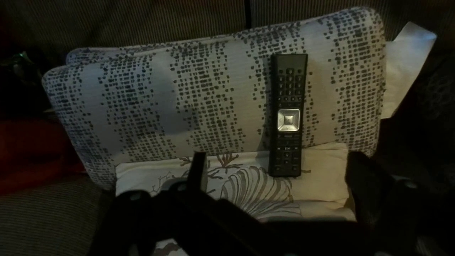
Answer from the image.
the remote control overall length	0.187 m
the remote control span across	0.047 m
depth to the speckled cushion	0.399 m
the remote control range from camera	0.378 m
